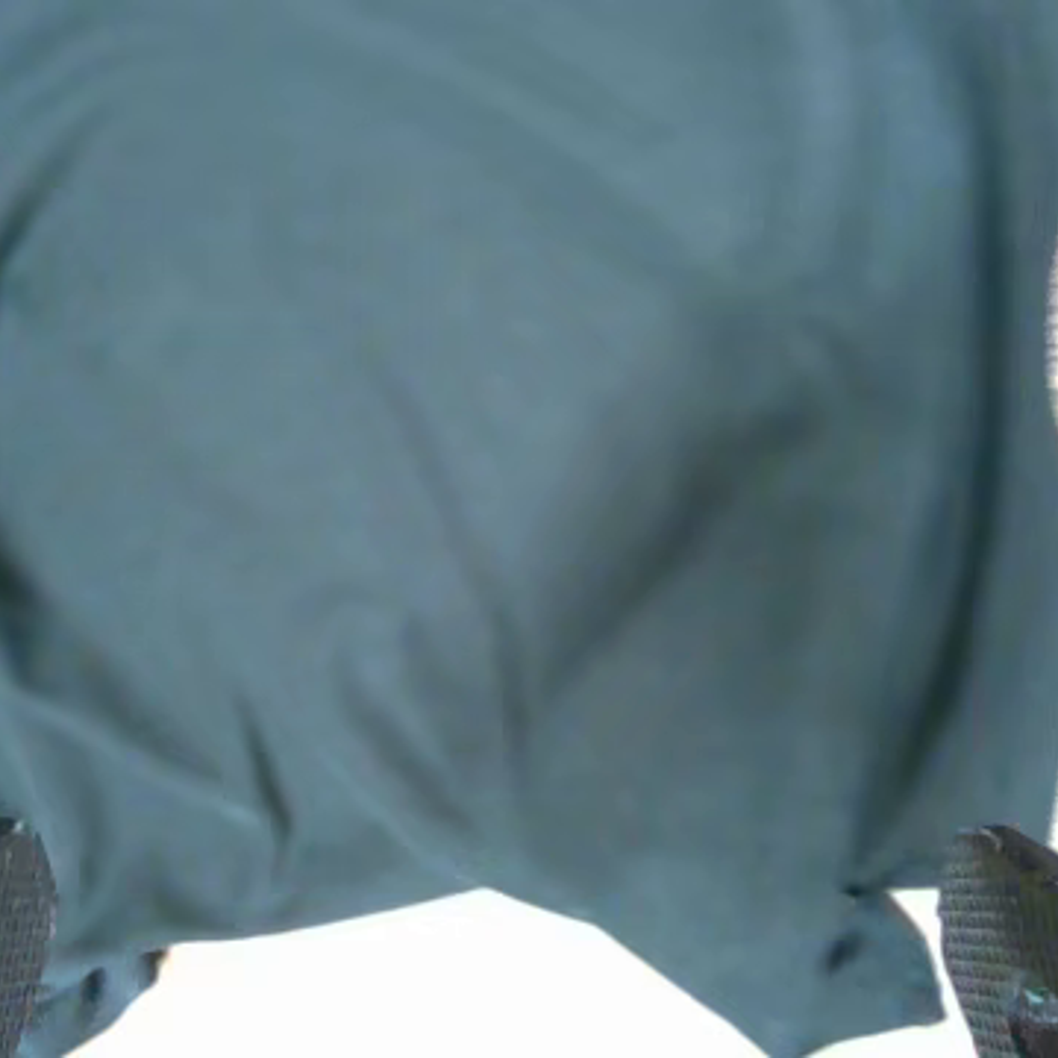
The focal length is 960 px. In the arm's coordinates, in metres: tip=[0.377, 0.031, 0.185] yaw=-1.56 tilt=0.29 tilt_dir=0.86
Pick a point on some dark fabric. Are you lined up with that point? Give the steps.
Dark fabric: at (315, 439)
Going straight down, the gripper lands at: (641, 490)
Gap right in the image: about -0.102 m
Gap up in the image: about 0.011 m
Image right, in the arm's axes = (cos(yaw), sin(yaw)) = (cos(-1.56), sin(-1.56)) = (0.011, -1.000)
Image up, in the arm's axes = (-sin(yaw), cos(yaw)) = (1.000, 0.011)
Move = gap right * image right + gap up * image up = -0.102 * (0.011, -1.000) + 0.011 * (1.000, 0.011) = (0.010, 0.102) m
New position = tip + move = (0.377, 0.031) + (0.010, 0.102) = (0.387, 0.133) m
Distance to move = sqrt(0.010^2 + 0.102^2) = 0.102 m
Lined up (within 0.02 m)? 0.102 >= 0.02, so no
